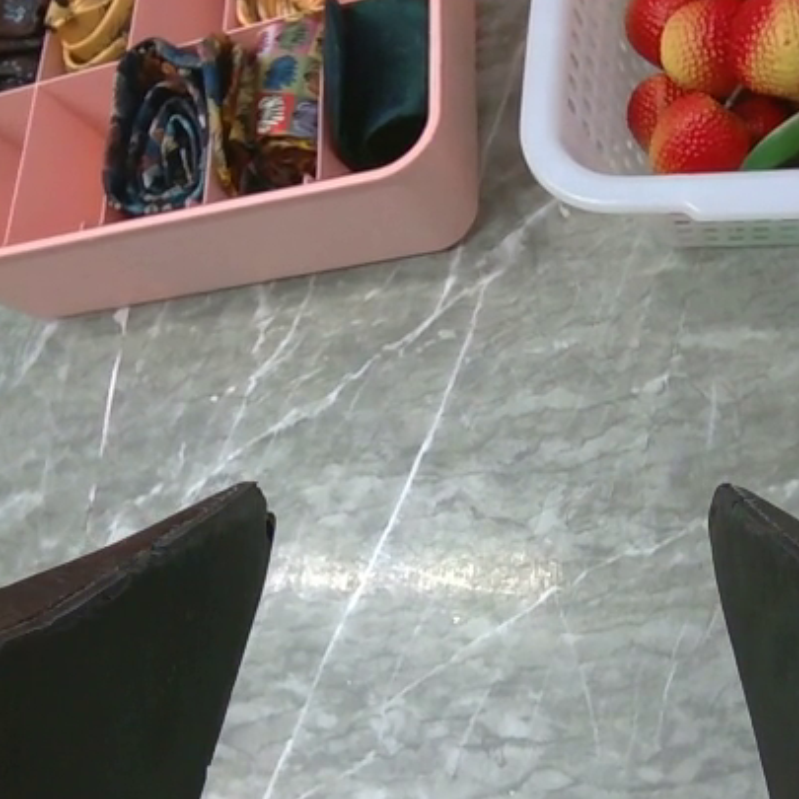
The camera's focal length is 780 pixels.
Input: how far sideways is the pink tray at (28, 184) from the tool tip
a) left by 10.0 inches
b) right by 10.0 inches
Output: a
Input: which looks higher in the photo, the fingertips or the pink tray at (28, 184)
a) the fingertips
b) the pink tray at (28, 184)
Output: b
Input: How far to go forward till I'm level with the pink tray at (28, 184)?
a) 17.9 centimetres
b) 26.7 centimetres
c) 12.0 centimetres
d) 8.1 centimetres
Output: b
